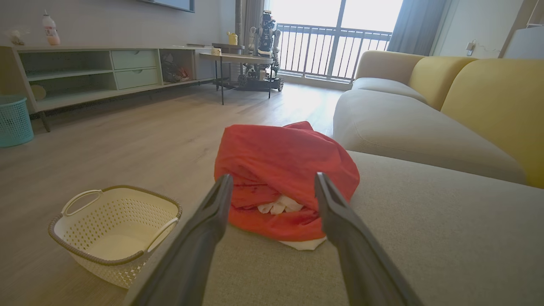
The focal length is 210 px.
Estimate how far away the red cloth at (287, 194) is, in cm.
26.5
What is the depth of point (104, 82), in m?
1.58
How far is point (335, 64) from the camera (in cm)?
326.2
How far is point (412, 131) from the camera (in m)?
0.74
